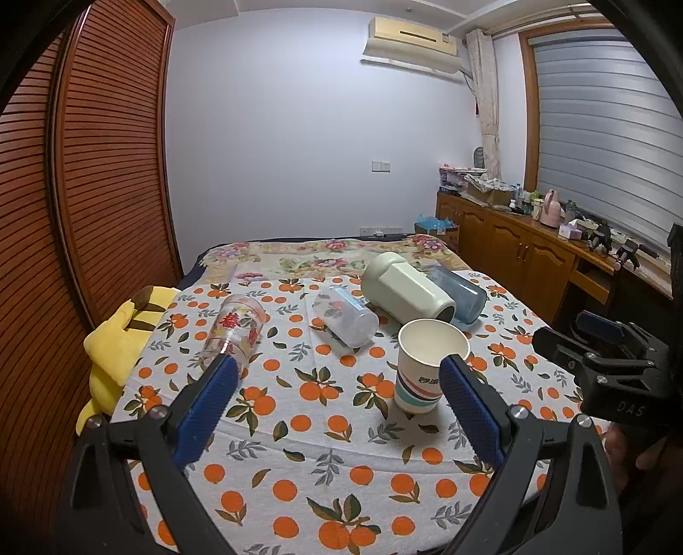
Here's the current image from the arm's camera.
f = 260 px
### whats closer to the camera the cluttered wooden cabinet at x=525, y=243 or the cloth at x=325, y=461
The cloth

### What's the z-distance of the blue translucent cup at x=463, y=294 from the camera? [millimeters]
378 mm

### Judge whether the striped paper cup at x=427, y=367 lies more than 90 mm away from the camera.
Yes

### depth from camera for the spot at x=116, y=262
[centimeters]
66.5 cm

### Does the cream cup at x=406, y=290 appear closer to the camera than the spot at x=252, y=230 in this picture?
Yes

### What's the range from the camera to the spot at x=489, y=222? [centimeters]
165.5 cm

